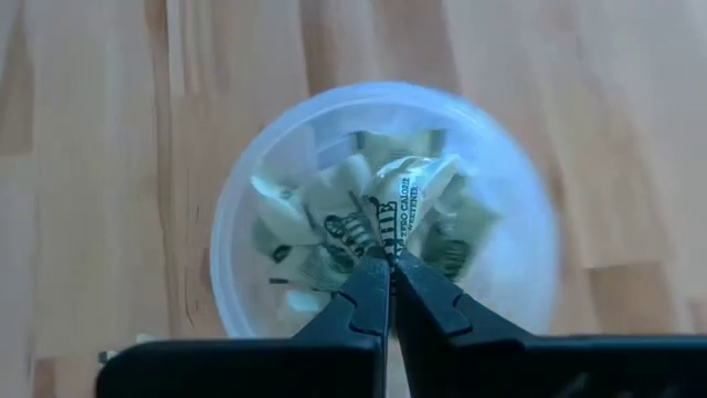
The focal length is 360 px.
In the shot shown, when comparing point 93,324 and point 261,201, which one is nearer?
point 261,201

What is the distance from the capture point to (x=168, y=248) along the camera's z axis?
8.24 inches

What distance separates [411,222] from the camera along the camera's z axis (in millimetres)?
107

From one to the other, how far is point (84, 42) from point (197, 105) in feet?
0.330

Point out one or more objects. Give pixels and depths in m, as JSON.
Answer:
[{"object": "cup", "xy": [260, 178], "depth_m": 0.119}, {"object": "folded sachet", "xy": [403, 205], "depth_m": 0.107}]

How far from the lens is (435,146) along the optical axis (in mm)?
122

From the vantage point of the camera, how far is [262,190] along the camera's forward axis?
0.117 meters

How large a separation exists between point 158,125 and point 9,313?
0.142 m

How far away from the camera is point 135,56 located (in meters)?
0.236

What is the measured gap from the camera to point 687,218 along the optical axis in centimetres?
18.5

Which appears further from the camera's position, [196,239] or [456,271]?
[196,239]

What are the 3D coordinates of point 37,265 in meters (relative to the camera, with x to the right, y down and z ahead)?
(-0.196, 0.040, 0.216)

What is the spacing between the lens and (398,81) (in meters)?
0.213

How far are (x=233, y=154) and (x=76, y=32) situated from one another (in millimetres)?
151

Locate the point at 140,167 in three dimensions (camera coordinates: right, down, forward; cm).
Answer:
(-13.5, -2.0, 22.0)

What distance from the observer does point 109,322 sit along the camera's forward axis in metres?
0.205

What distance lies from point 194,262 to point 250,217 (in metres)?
0.108

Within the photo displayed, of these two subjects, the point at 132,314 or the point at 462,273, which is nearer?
the point at 462,273
